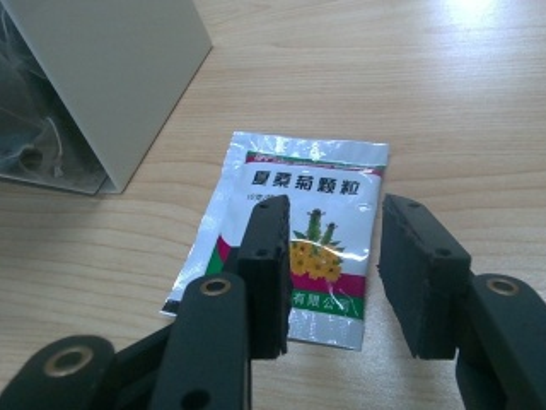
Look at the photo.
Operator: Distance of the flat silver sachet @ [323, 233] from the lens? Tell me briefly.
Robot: About 5.3 in.
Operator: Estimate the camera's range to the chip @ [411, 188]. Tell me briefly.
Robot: I can't see the chip here.
